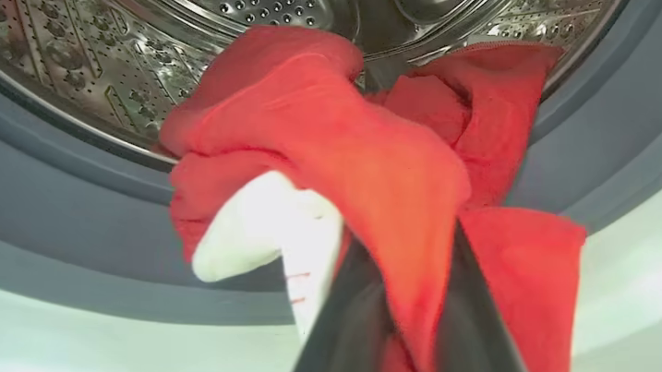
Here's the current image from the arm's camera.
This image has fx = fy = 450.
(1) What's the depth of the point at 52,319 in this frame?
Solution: The point at 52,319 sits about 230mm away.
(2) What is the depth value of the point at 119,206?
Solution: Close to 239mm.
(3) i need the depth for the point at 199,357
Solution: The camera is 265mm from the point at 199,357.
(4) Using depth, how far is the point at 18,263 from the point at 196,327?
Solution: roughly 82mm
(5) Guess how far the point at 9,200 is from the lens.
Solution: The point at 9,200 sits about 211mm away.
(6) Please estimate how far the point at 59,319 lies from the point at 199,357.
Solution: Close to 71mm.
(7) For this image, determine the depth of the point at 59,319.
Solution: That's 230mm.
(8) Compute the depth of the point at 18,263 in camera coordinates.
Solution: I'd estimate 201mm.
